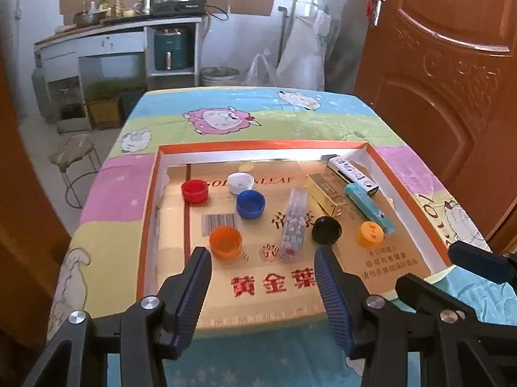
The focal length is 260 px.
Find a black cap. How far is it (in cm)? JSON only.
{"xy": [326, 230], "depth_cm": 25.0}
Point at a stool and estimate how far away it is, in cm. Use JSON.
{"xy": [74, 153], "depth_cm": 92.2}
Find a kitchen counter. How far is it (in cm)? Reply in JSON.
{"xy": [120, 35], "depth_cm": 116.9}
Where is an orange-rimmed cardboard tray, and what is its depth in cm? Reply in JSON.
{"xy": [150, 211], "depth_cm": 23.4}
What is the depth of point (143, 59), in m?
1.51
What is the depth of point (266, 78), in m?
1.24
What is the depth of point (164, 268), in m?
0.21
